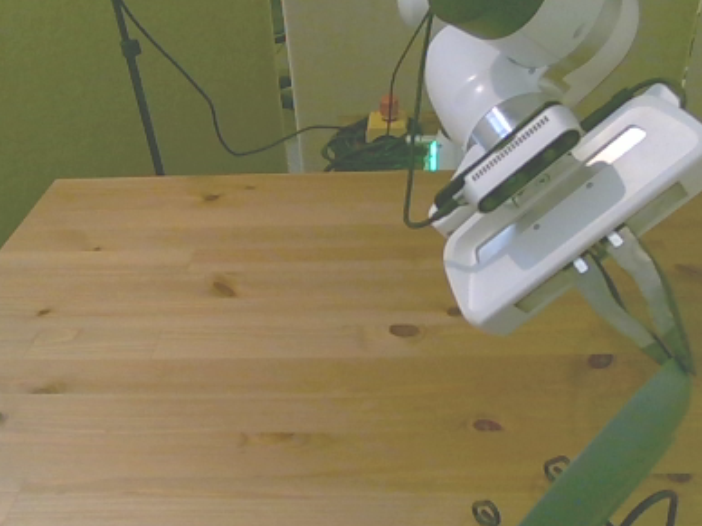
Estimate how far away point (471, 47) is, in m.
0.562
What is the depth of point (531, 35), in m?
0.483
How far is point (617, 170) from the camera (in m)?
0.457
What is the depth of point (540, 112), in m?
0.498
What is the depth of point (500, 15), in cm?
45.9
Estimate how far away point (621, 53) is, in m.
0.520
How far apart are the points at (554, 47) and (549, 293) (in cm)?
17.5
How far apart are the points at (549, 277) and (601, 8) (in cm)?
19.4
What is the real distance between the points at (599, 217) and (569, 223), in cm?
2.1
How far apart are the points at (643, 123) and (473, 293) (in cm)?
16.1
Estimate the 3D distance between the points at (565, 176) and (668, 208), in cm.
7.0
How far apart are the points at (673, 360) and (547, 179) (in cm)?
14.9
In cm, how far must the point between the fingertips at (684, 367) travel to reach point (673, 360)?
0.7
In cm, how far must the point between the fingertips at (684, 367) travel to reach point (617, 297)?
5.6
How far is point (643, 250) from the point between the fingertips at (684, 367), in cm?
7.8
